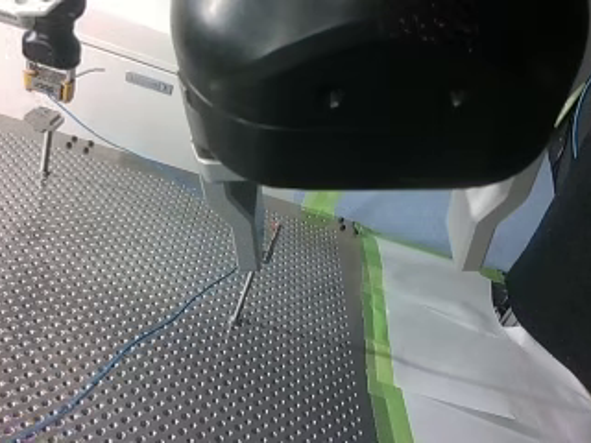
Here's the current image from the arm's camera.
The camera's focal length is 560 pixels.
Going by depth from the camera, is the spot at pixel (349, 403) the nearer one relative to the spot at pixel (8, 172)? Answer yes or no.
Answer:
Yes.
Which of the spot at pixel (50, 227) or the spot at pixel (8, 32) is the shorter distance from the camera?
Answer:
The spot at pixel (50, 227).
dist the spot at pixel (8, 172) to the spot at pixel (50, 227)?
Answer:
15.3 centimetres.
